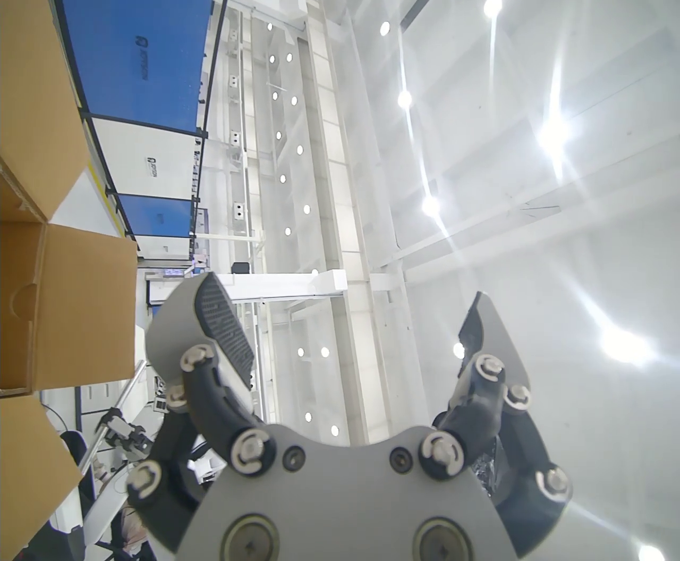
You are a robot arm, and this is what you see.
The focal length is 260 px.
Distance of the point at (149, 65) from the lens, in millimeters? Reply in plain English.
Along the camera's viewing axis, the point at (149, 65) is 1799 millimeters out.

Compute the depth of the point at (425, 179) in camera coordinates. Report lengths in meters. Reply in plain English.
The point at (425, 179) has a depth from the camera of 4.411 meters.

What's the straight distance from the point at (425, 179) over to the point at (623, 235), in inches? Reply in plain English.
As the crow flies, the point at (425, 179) to the point at (623, 235) is 110.5 inches.

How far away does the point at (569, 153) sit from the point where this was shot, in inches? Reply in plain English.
From where the picture was taken, the point at (569, 153) is about 116.5 inches away.

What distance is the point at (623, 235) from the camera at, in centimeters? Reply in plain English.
Seen from the camera, the point at (623, 235) lies at a depth of 263.8 centimeters.

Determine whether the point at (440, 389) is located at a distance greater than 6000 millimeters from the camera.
No

